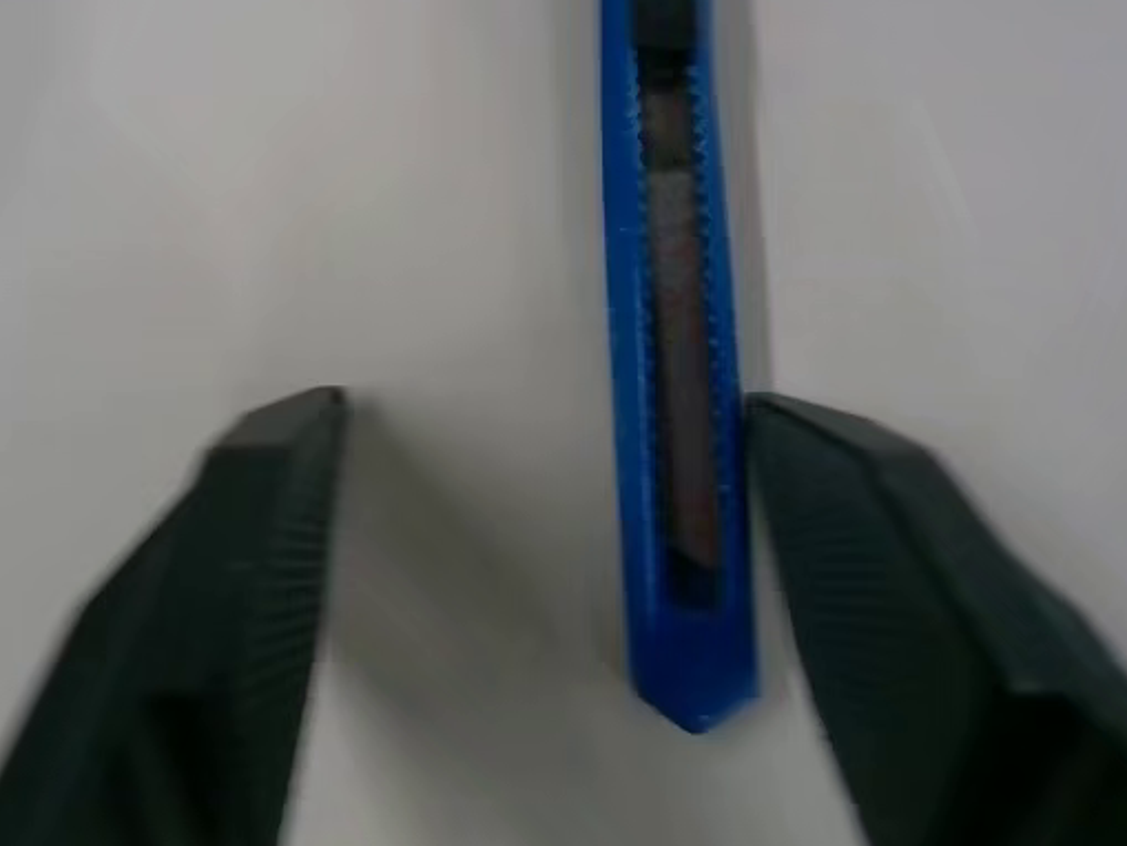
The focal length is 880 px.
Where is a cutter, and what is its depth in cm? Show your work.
Location: (674, 297)
Endpoints: (608, 284), (732, 277)
Size in the image = √((732 - 608)² + (284 - 277)²) = 124 px
Physical size ≈ 1.4 cm
Distance = focal length × physical size / size in the image = 880 × 1.4 / 124 = 9.9 cm
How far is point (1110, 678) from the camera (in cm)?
6.3
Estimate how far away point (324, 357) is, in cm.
10.2
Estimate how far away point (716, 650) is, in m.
0.10
